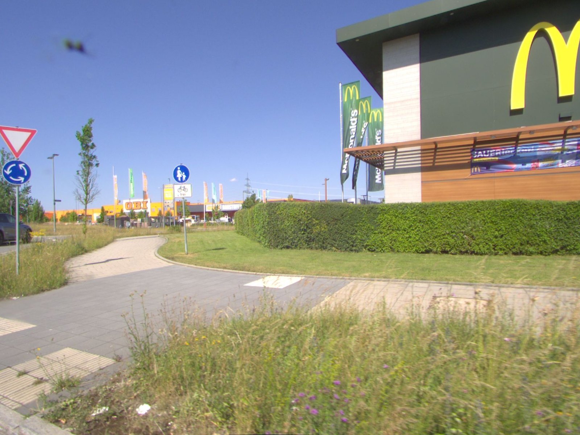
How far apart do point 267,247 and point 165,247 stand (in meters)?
4.19

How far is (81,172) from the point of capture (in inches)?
733

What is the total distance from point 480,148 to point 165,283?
13.5 m

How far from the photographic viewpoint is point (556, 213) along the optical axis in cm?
903

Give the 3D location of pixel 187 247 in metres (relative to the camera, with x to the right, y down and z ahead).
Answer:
(-4.06, 1.15, 13.85)

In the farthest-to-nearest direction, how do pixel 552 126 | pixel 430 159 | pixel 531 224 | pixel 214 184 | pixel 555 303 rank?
pixel 214 184 → pixel 430 159 → pixel 552 126 → pixel 531 224 → pixel 555 303

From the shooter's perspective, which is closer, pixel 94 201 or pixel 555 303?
pixel 555 303

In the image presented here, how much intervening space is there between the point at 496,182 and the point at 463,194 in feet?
4.04

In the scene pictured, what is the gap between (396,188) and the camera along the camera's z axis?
16582 mm

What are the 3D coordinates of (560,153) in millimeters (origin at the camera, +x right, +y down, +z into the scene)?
(10048, -2261, 13971)

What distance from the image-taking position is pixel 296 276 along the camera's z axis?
7778 mm

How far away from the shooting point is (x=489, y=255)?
9763 millimetres

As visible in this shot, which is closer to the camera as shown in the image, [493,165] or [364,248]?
[364,248]

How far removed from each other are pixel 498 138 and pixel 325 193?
29195mm

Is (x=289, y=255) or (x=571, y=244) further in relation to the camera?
(x=289, y=255)

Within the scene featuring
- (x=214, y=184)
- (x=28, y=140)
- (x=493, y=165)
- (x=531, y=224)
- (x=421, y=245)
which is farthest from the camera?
(x=214, y=184)

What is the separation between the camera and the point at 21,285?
21.5 feet

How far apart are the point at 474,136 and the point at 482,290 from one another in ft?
32.8

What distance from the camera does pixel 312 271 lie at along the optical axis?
27.1ft

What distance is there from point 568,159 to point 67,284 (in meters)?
16.7

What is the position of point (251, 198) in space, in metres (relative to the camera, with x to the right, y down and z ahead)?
(-5.57, -2.55, 50.30)

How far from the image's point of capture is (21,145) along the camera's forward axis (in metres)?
8.42

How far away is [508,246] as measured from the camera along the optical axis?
31.2 ft
